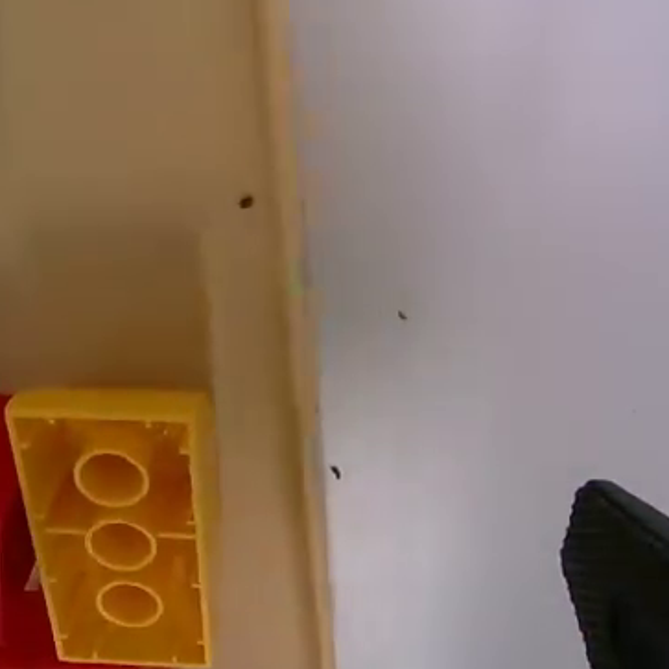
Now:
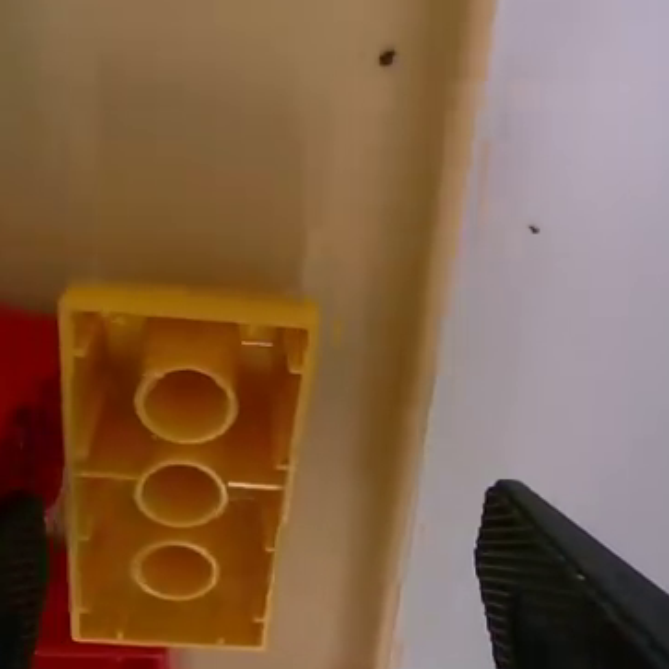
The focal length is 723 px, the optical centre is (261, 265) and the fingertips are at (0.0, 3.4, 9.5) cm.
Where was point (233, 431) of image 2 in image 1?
[150, 496]
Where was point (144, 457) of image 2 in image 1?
[89, 518]
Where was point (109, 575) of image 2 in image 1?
[80, 609]
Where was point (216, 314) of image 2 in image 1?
[120, 413]
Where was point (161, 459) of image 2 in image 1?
[100, 519]
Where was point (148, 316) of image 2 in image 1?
[70, 417]
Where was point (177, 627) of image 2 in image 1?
[139, 649]
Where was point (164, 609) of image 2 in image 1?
[128, 634]
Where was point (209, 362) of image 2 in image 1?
[122, 446]
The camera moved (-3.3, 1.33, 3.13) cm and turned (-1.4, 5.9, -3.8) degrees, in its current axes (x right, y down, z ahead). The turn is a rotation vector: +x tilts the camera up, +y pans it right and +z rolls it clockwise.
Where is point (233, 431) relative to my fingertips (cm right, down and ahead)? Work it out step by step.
In image 1: (150, 496)
Lens distortion: small
Without the rotation = (150, 496) rotated by (1.4, -5.9, 3.8) degrees = (59, 471)
Shift in x = 59 - 233 = -174 px
Pixels from centre = 59 - 261 = -202 px
Depth = (focal length * move right - pixels from centre * move ahead) / shift = (723 * (-3.3) - (-202) * 3.13) / (-174) = (-2385.9 - (-632.26)) / (-174) = -1753.64 / (-174) = 10.1 cm
Right of the camera = (x - centre x) * depth / focal length = (233 - 261) * 10.1 / 723 = -0.4 cm
Down from the camera = (y - centre y) * depth / focal length = (431 - 265) * 10.1 / 723 = 2.3 cm
From the fingertips = (right, down, depth) - fingertips = (-0.4, 2.3, 10.1) - (0.0, 3.4, 9.5) = (-0.4, -1.1, 0.6) cm
Would the fingertips close on that exact spot? maybe
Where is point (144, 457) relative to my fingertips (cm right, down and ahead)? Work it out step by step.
In image 1: (89, 518)
Lens distortion: small
Without the rotation = (89, 518) rotated by (1.4, -5.9, 3.8) degrees = (-7, 491)
Shift in x = -7 - 144 = -151 px
Pixels from centre = -7 - 261 = -268 px
Depth = (focal length * move right - pixels from centre * move ahead) / shift = (723 * (-3.3) - (-268) * 3.13) / (-151) = (-2385.9 - (-838.84)) / (-151) = -1547.06 / (-151) = 10.2 cm
Right of the camera = (x - centre x) * depth / focal length = (144 - 261) * 10.2 / 723 = -1.7 cm
Down from the camera = (y - centre y) * depth / focal length = (457 - 265) * 10.2 / 723 = 2.7 cm
From the fingertips = (right, down, depth) - fingertips = (-1.7, 2.7, 10.2) - (0.0, 3.4, 9.5) = (-1.7, -0.7, 0.7) cm
Would the fingertips close on that exact spot? maybe
